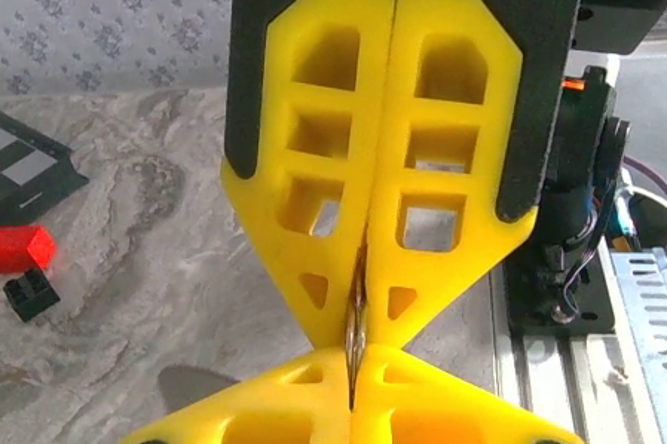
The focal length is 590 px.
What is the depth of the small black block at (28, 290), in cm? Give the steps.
Actual span ≈ 3.5 cm
Edge pixels: (19, 277), (42, 312)
Span in the image = sqrt((42 - 19)^2 + (312 - 277)^2) = 42 px
Depth = focal length * actual span / span in the image = 590 * 3.5 / 42 = 49.2 cm
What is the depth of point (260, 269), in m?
0.478
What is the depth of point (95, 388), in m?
0.412
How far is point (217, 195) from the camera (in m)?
0.558
